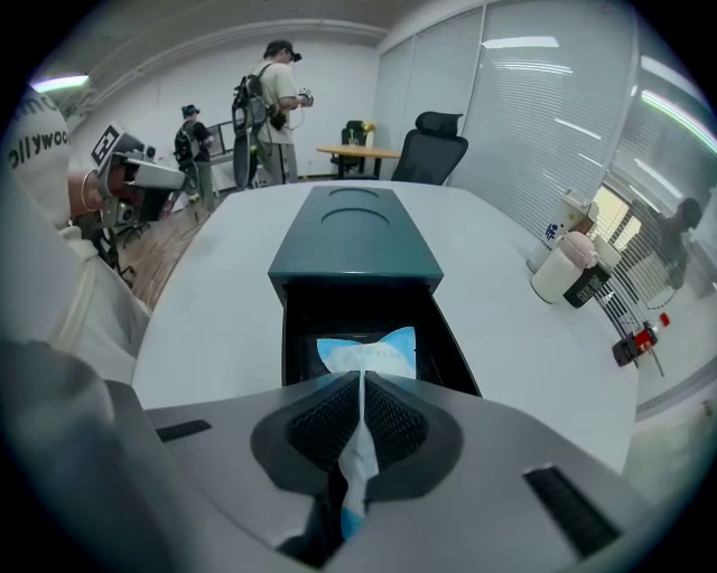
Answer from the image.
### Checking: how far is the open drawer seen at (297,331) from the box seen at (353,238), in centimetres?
about 10.4 cm

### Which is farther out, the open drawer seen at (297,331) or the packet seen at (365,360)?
the open drawer

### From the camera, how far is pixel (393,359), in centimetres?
about 13.1 cm

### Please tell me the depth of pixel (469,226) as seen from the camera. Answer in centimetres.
about 38.6 cm

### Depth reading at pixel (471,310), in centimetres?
about 20.3 cm

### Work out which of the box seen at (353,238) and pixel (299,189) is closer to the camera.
the box seen at (353,238)

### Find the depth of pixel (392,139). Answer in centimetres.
about 187.4 cm

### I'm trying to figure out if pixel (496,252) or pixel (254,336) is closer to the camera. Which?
pixel (254,336)

